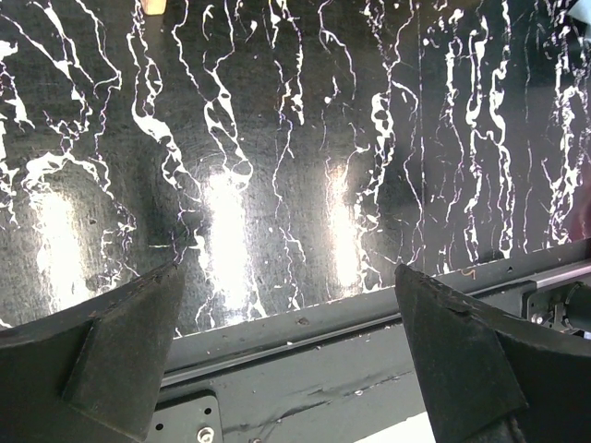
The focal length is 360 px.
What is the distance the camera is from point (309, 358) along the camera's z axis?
0.36 m

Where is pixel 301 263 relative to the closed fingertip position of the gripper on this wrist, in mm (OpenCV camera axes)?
(6, 17, 195)

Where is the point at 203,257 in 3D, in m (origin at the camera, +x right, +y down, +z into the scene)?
(-0.079, 0.028, 0.306)

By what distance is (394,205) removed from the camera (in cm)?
38.1

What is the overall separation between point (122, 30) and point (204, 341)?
0.856ft

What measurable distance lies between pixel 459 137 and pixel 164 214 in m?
0.33

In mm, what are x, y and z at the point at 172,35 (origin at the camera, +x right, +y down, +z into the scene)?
(-97, -148, 278)

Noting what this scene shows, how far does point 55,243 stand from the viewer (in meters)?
0.26

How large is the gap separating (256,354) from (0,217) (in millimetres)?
234

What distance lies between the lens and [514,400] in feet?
0.23

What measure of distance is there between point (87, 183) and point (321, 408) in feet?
0.99

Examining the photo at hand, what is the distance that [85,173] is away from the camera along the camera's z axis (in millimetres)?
264

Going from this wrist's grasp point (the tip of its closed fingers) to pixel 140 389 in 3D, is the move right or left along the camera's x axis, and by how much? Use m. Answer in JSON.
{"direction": "left", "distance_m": 0.044}

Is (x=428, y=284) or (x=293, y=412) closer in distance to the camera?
(x=428, y=284)

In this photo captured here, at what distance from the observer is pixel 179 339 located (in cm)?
31.0

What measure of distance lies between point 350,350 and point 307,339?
0.156 ft

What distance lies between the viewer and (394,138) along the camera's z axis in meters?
0.37

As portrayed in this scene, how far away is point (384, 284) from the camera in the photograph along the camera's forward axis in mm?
386

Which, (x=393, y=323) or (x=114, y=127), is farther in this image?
(x=393, y=323)

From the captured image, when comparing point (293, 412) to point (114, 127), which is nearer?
point (114, 127)

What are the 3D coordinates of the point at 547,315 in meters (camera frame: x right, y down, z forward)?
(0.347, 0.125, 0.493)

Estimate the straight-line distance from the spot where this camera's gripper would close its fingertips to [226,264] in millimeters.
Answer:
176

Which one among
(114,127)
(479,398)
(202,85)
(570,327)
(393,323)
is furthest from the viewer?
(570,327)

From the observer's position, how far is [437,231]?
40.8 centimetres

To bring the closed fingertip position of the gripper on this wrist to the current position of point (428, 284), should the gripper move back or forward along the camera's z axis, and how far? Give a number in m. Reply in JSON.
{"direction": "back", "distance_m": 0.032}

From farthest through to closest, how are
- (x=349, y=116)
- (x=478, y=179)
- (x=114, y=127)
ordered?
(x=478, y=179) → (x=349, y=116) → (x=114, y=127)

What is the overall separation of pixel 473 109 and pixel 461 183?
86 mm
